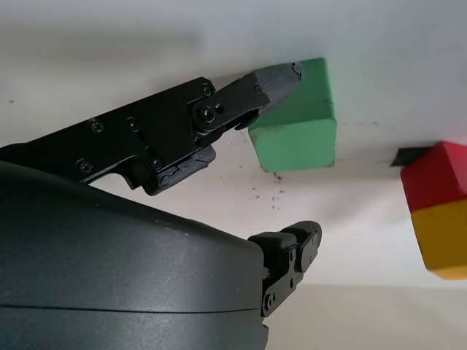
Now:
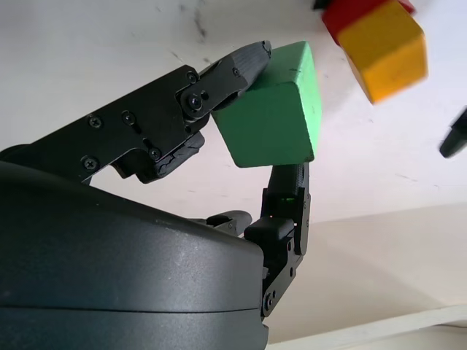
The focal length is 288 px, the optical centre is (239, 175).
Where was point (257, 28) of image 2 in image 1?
[330, 179]
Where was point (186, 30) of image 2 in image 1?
[262, 180]
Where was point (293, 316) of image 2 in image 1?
out of view
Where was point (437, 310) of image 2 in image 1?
out of view
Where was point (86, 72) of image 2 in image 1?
[178, 199]
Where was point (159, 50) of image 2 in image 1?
[238, 190]
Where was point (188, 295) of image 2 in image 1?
moved
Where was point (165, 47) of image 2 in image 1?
[243, 188]
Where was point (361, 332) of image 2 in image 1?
out of view
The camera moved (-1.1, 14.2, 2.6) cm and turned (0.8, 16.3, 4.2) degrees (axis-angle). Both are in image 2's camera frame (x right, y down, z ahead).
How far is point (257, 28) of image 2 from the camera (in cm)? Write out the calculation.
Same point in image 1: (330, 179)
Lens distortion: small
With the camera's turn undone = (330, 179) rotated by (-0.8, -16.3, -4.2) degrees = (245, 179)
Shift in y = 179 - 28 = 151 px
Pixels from centre = 179 - 175 = 4 px
Depth = (focal length * move down - pixels from centre * move ahead) / shift = (288 * 14.2 - 4 * 2.6) / 151 = (4089.6 - 10.4) / 151 = 4079.2 / 151 = 27.0 cm
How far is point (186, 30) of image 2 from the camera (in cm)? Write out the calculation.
Same point in image 1: (262, 180)
Lens distortion: small
With the camera's turn undone = (262, 180) rotated by (-0.8, -16.3, -4.2) degrees = (180, 186)
Shift in y = 186 - 30 = 156 px
Pixels from centre = 186 - 175 = 11 px
Depth = (focal length * move down - pixels from centre * move ahead) / shift = (288 * 14.2 - 11 * 2.6) / 156 = (4089.6 - 28.6) / 156 = 4061 / 156 = 26.0 cm
